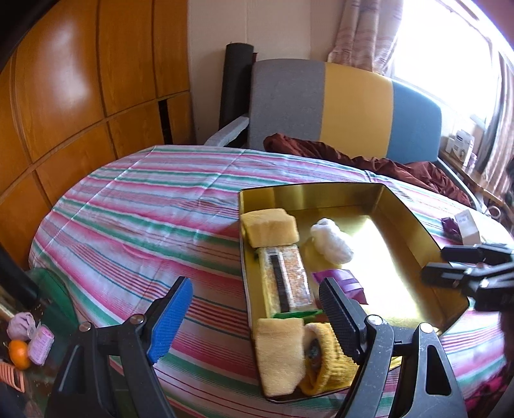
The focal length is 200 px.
When the yellow folded cloth and the white wad are compared by distance to the camera, the closer is the yellow folded cloth.
From where the picture was taken, the packaged bar is about 208 mm away.
The white wad has a width of 43 mm.
Comparing the gold tin tray and the striped chair, the smaller distance from the camera belongs to the gold tin tray.
As the crow flies, the striped chair seen at (350, 103) to the yellow folded cloth seen at (324, 363) is 1038 mm.
